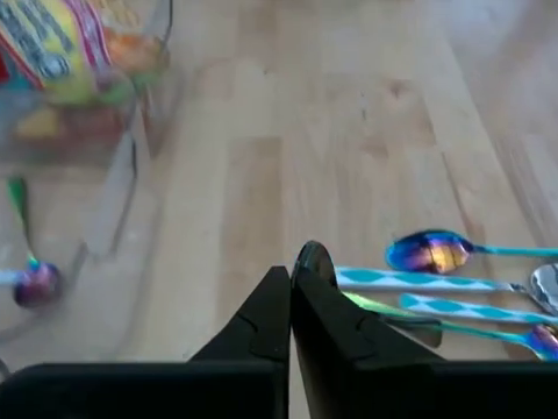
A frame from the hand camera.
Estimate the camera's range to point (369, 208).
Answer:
30.4 cm
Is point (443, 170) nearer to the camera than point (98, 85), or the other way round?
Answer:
Point (98, 85)
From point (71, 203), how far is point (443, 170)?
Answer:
31.1 cm
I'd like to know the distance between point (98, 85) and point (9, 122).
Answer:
7.9 cm
